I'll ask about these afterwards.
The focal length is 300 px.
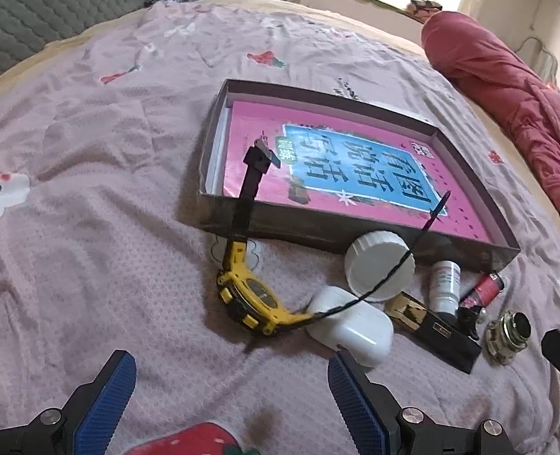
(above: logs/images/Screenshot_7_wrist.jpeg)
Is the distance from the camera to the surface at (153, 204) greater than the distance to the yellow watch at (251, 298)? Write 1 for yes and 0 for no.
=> 1
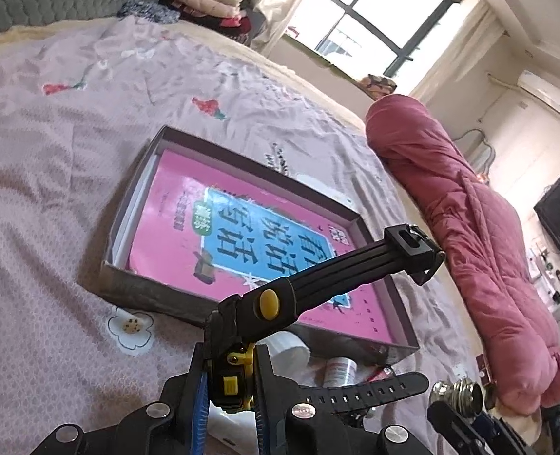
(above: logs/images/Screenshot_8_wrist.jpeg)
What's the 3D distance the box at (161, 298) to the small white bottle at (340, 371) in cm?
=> It's about 15.5 cm.
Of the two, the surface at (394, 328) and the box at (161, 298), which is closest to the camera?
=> The box at (161, 298) sits closer.
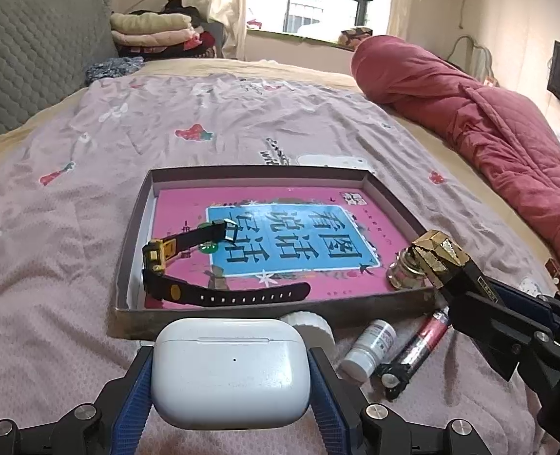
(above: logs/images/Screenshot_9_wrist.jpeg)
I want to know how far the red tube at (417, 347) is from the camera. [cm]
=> 22.5 cm, roughly.
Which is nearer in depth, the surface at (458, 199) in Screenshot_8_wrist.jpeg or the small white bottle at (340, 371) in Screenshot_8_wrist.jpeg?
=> Closer: the small white bottle at (340, 371) in Screenshot_8_wrist.jpeg
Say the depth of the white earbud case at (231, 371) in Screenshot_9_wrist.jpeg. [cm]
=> The camera is 9.0 cm from the white earbud case at (231, 371) in Screenshot_9_wrist.jpeg.
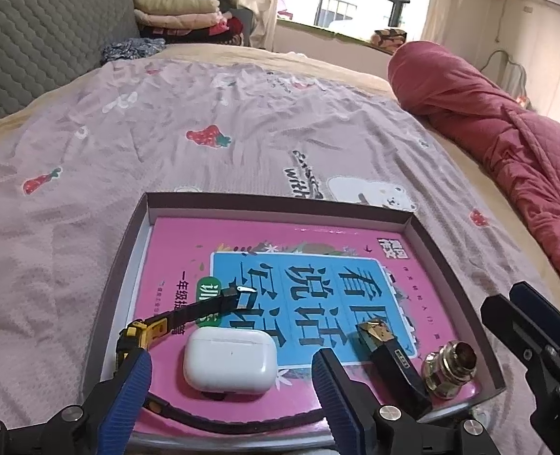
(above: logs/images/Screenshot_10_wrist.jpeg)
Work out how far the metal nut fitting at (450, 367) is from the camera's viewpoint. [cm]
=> The camera is 18.1 cm from the metal nut fitting at (450, 367).
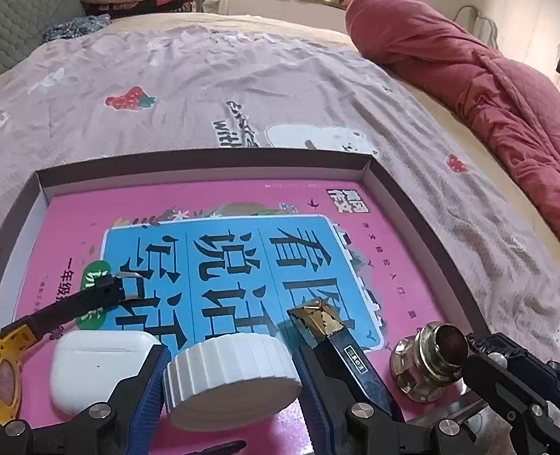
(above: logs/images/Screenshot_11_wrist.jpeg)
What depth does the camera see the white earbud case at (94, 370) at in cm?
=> 10.2 cm, roughly.
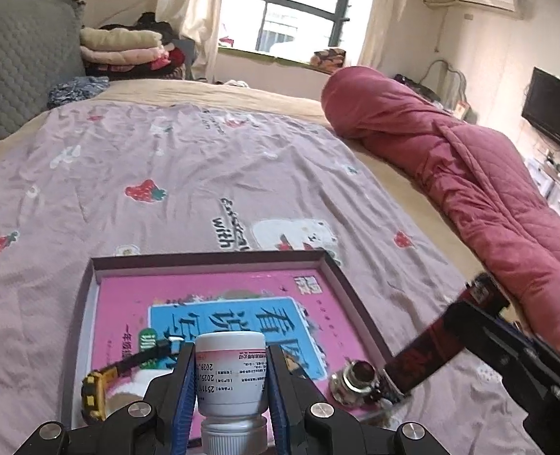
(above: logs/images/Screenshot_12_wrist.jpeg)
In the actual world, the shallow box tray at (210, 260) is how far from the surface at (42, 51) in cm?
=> Just about 126.4 cm.
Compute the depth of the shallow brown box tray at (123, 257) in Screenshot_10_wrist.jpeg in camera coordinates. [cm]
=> Its depth is about 21.1 cm.
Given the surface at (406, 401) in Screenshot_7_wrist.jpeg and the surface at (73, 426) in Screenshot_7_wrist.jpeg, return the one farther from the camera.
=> The more distant is the surface at (406, 401) in Screenshot_7_wrist.jpeg.
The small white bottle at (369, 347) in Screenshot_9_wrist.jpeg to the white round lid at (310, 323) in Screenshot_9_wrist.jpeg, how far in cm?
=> approx 5.7 cm
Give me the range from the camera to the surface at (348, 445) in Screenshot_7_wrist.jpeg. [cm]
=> I'd estimate 13.3 cm.
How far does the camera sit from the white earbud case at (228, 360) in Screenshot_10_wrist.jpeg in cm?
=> I'd estimate 16.5 cm.
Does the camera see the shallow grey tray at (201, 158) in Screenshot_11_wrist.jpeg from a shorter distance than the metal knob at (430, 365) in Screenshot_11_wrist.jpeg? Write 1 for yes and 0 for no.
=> 0
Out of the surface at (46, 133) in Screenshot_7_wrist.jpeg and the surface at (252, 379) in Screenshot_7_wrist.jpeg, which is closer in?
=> It looks like the surface at (252, 379) in Screenshot_7_wrist.jpeg is nearer.
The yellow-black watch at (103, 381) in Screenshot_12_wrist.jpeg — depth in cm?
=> Maybe 18.3 cm.
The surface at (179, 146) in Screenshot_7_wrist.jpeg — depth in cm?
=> Close to 26.2 cm.
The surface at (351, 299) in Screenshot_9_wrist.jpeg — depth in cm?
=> Roughly 21.3 cm.
